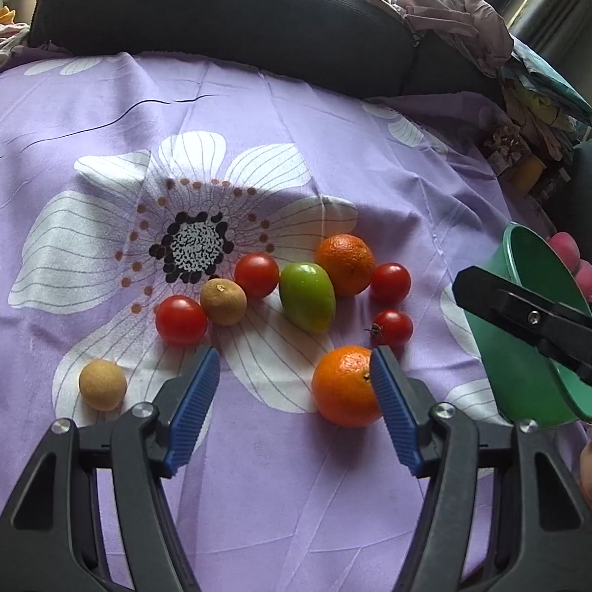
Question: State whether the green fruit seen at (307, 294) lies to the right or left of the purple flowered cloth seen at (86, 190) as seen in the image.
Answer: right

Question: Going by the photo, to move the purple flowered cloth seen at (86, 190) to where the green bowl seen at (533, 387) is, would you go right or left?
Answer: right

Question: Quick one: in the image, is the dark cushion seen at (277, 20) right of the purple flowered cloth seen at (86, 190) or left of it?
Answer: right

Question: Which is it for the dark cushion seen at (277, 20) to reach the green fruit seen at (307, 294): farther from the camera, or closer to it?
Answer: closer

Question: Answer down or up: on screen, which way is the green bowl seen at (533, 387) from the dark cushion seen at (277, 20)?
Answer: down

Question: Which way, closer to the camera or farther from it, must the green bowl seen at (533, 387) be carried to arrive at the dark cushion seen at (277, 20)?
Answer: farther

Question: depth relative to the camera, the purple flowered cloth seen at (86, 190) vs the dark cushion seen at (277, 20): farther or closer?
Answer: closer

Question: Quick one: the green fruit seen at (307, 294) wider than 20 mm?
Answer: yep

